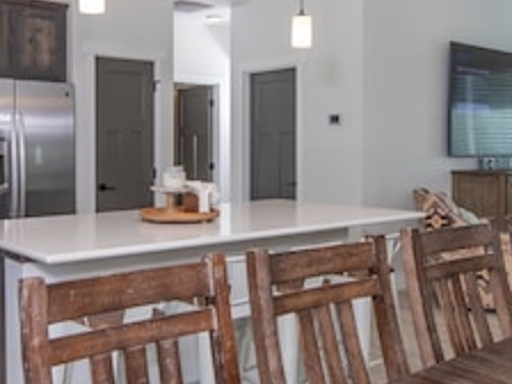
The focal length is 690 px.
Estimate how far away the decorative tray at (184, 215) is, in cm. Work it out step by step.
Edge pixels: (140, 215), (219, 215)
True size ≈ 35.5 cm
Size in pixels = 219 − 140 = 79 px
Depth = focal length × true size ÷ size in pixels = 690 × 35.5 ÷ 79 = 310.1 cm
